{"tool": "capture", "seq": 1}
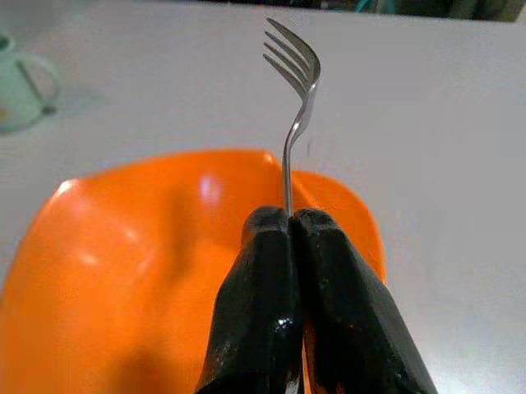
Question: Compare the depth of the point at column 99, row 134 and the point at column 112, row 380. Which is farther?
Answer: the point at column 99, row 134

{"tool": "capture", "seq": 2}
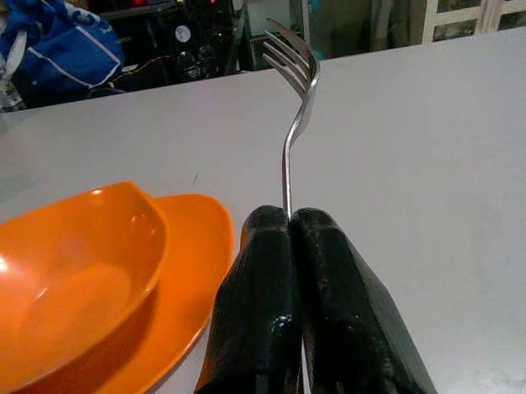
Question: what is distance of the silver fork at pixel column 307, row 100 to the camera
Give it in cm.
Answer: about 11.9 cm

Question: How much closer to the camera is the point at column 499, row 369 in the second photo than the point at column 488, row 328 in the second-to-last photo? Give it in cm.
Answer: 3.5 cm

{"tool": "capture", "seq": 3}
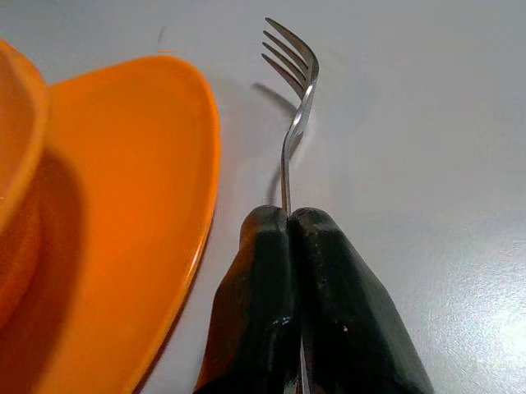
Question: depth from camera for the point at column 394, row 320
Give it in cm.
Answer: about 6.0 cm

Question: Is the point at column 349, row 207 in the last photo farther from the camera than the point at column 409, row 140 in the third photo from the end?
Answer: no

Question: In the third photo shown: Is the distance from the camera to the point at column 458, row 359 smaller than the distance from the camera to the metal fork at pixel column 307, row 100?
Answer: yes

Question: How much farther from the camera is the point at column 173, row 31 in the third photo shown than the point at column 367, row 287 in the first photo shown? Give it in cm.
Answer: 15.7 cm

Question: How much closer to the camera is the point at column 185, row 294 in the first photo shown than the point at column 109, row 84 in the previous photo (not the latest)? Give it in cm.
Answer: 65.8 cm

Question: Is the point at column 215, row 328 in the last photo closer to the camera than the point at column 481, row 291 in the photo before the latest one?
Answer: yes

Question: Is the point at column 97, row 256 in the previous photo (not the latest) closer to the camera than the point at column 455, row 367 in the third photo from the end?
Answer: no

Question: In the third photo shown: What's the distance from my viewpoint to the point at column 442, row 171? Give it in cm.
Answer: about 12.0 cm

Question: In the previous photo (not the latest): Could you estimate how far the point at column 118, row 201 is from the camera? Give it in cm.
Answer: about 28.8 cm

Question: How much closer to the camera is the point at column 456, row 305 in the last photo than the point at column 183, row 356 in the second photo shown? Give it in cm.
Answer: 11.2 cm

